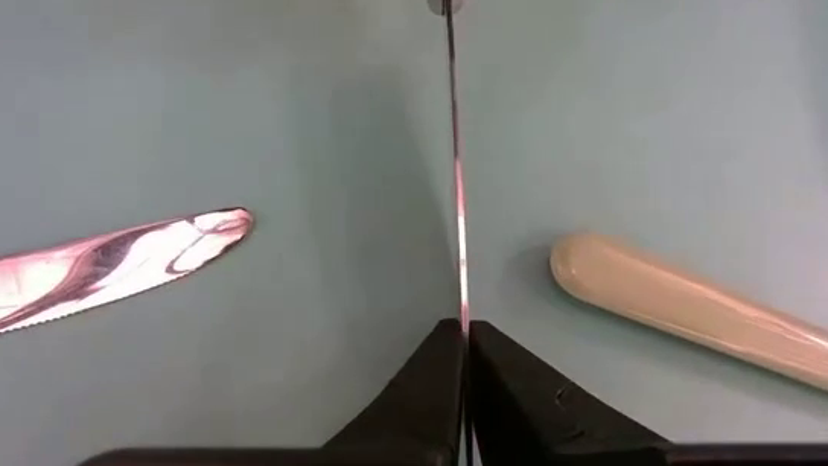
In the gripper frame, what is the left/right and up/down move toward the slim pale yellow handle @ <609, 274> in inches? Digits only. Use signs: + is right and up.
1.3, 0.5
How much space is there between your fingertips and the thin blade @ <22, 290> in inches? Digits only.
3.7
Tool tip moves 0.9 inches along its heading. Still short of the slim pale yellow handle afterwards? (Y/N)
N.
